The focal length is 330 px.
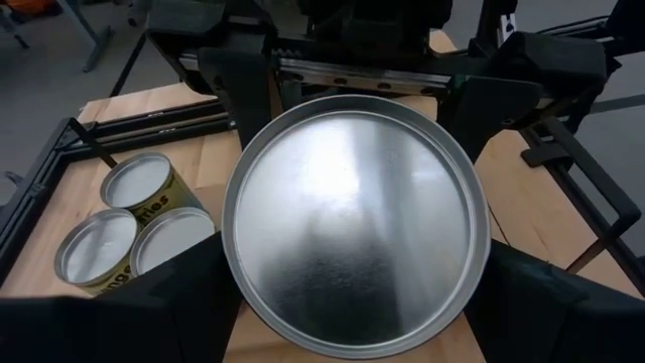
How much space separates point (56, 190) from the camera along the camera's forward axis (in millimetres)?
525

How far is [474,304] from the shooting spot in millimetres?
90

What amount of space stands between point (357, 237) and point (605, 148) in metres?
1.86

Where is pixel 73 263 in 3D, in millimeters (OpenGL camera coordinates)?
(-196, -61, -251)

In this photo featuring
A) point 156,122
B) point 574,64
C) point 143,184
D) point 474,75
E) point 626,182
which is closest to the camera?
point 574,64

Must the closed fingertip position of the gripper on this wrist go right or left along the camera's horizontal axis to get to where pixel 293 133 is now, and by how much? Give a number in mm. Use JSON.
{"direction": "left", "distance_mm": 19}

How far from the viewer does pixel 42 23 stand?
3.45 m

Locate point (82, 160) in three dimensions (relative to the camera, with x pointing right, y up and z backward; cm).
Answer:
(-42.3, 4.2, -56.4)

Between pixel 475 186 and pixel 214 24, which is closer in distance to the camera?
pixel 475 186

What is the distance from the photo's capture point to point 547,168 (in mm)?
412

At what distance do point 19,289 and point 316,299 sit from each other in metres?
0.53

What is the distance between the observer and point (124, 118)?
1.948 feet

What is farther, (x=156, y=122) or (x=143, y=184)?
(x=156, y=122)

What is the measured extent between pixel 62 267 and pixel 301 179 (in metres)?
0.27

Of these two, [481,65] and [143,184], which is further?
[143,184]

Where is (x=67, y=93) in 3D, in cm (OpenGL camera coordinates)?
(-196.6, 69.8, -246.4)

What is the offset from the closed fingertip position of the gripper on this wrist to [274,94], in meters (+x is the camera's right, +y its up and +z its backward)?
(-0.032, 0.058, -0.031)

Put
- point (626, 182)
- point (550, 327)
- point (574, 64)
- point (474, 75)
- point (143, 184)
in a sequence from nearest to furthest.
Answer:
point (550, 327), point (574, 64), point (474, 75), point (143, 184), point (626, 182)

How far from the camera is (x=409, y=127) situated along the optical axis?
90 millimetres

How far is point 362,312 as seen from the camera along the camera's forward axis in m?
0.08

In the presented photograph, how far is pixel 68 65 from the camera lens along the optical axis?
2.77 metres

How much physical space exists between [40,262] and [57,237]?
3.9cm

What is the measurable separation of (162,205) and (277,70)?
0.21 meters

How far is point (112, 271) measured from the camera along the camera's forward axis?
0.806ft

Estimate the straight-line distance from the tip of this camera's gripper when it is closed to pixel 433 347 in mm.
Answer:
255

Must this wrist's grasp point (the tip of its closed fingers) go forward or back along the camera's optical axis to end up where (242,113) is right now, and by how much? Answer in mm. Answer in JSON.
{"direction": "forward", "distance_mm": 31}
